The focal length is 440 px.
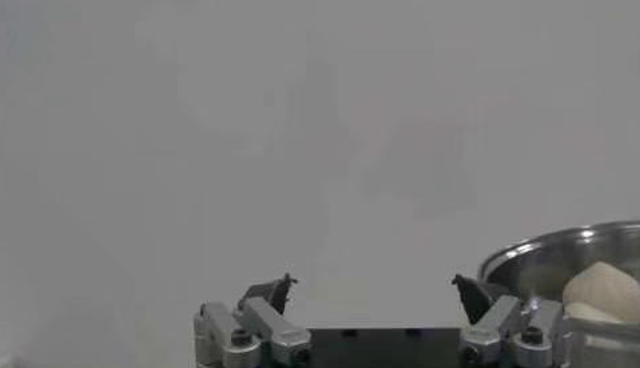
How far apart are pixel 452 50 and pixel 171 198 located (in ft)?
1.54

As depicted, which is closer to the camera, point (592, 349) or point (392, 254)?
point (592, 349)

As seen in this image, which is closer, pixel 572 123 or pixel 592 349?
pixel 592 349

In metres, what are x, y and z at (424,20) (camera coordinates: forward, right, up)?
(0.635, 0.154, 0.239)

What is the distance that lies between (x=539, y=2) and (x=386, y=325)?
0.55 metres

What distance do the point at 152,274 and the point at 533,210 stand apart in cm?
59.2

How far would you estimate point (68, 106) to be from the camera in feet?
2.11

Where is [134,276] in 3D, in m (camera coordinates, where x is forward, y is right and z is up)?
(0.670, -0.274, -0.137)

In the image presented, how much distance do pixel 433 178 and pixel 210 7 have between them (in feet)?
1.34

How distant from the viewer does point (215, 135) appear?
0.65 m

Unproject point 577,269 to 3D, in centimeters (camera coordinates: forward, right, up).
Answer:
(44.1, 27.1, -9.0)

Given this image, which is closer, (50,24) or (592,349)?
(592,349)

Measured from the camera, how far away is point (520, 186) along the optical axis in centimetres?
66.5

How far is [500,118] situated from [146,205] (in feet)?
1.78

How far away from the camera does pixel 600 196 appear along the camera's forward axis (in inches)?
26.24

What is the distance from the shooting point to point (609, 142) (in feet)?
2.15

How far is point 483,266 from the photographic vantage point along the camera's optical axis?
0.41 metres

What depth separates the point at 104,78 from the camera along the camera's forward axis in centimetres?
63.9

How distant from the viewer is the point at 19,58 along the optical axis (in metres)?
0.63

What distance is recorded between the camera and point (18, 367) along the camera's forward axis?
681 mm

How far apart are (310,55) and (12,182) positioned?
1.514 feet
